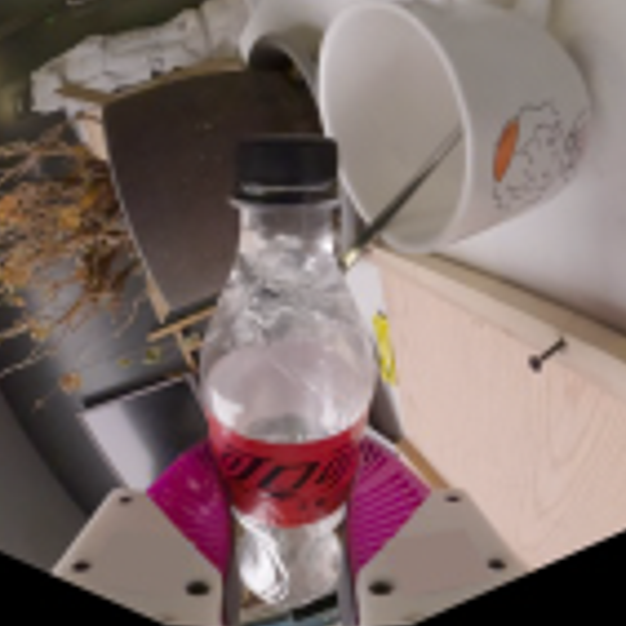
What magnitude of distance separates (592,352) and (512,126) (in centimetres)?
11.1

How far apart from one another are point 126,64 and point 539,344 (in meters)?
2.115

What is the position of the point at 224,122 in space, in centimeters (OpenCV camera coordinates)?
(-6.9, -14.9, 27.3)

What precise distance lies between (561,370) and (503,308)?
0.052 metres

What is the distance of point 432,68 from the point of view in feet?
0.413

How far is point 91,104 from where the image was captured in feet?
1.378

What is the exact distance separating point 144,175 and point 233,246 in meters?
0.093

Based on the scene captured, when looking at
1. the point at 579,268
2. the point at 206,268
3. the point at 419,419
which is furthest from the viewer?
the point at 419,419

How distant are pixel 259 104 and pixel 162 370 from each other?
2.457m

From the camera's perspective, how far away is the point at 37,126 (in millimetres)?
1873

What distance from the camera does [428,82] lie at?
132 millimetres

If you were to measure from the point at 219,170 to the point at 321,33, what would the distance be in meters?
0.156

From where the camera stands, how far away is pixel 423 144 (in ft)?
0.484

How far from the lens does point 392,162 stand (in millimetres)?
154

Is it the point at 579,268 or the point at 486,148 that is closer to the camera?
the point at 486,148

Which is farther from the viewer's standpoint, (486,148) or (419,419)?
(419,419)

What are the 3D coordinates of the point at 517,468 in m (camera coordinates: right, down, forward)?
(0.157, 0.121, 0.249)

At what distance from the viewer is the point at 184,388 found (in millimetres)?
2493

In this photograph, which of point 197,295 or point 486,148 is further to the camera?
point 197,295

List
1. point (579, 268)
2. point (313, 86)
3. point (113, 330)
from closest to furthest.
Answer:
point (579, 268) < point (313, 86) < point (113, 330)

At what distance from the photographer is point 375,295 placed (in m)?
0.408

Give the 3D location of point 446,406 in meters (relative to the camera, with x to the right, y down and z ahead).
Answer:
(0.123, 0.087, 0.335)

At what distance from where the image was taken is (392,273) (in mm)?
328
